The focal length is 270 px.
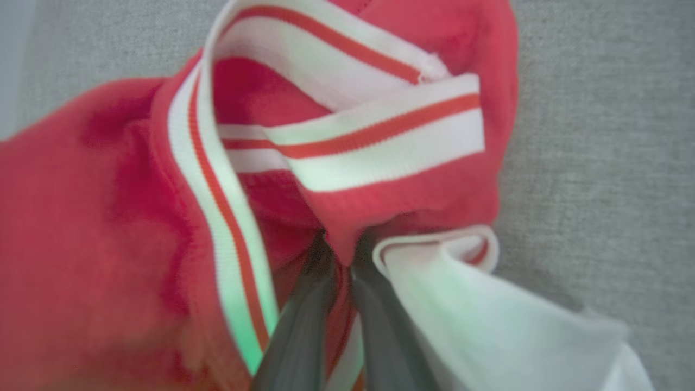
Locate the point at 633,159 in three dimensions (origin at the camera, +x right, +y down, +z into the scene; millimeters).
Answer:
(73, -12, 65)

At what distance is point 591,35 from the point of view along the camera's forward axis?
2.68 inches

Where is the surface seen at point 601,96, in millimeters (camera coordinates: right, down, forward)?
(67, -29, 67)

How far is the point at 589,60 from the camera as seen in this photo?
0.224ft

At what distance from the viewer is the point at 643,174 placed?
6.4cm

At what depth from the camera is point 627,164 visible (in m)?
0.065

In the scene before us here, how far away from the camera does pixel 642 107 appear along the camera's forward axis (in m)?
0.064

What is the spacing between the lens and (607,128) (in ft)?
0.219

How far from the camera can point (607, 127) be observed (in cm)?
6.7

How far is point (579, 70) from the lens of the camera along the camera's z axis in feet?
0.226
